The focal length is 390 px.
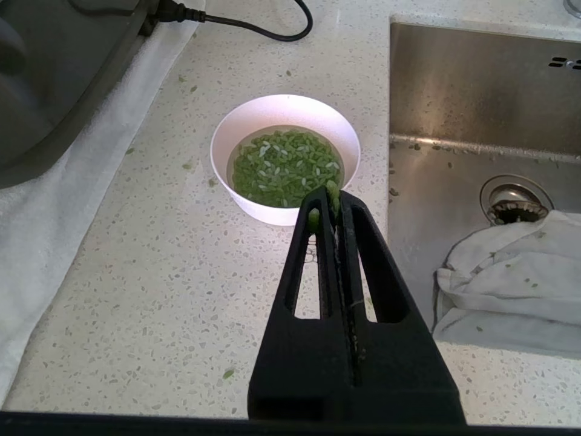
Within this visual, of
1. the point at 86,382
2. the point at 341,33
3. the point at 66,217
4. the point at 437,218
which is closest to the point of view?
the point at 86,382

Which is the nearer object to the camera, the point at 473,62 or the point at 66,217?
the point at 66,217

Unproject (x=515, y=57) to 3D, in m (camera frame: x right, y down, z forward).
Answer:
(0.285, -0.203, 0.481)

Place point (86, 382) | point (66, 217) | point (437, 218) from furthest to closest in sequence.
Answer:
point (437, 218) → point (66, 217) → point (86, 382)

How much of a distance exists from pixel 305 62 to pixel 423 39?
0.540 ft

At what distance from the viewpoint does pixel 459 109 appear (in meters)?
0.554

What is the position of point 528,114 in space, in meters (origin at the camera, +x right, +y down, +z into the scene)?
(0.343, -0.149, 0.546)

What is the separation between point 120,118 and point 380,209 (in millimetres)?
271

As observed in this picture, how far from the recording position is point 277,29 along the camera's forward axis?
17.77 inches

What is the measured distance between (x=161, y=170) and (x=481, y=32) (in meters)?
0.407

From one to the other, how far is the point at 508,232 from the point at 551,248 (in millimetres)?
61

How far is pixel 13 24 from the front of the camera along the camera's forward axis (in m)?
0.224

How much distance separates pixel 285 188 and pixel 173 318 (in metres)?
0.137

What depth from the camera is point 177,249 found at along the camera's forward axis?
33.1 centimetres

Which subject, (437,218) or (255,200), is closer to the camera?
(255,200)

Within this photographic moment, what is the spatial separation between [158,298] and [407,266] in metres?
0.342

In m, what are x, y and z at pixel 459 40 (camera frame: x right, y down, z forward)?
(0.209, -0.220, 0.472)

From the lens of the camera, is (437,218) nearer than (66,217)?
No

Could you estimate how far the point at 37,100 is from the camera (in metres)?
0.248

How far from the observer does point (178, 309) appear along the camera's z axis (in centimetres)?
31.0

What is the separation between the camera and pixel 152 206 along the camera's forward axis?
0.351 meters

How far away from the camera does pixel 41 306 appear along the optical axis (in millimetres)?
310

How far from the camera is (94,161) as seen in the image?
1.200 ft
